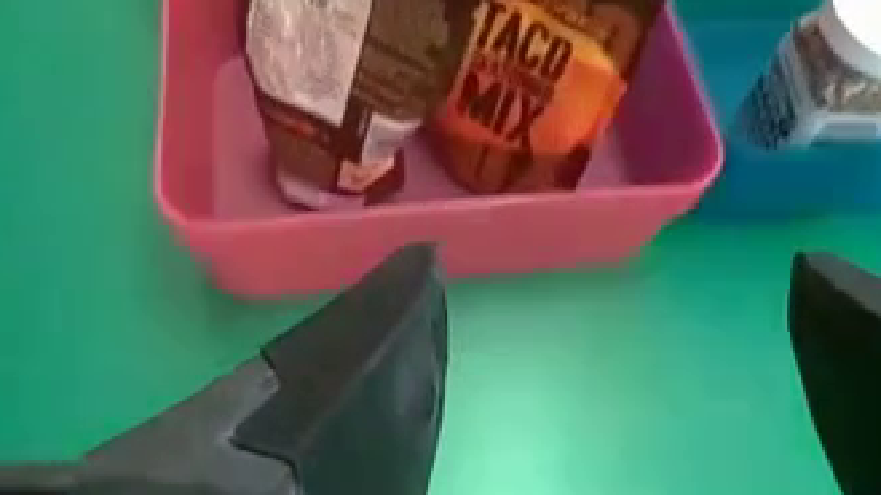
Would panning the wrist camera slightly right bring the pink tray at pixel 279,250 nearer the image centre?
no
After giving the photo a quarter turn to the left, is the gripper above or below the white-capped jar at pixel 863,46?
below
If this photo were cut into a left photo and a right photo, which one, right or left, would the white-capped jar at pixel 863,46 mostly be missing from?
left
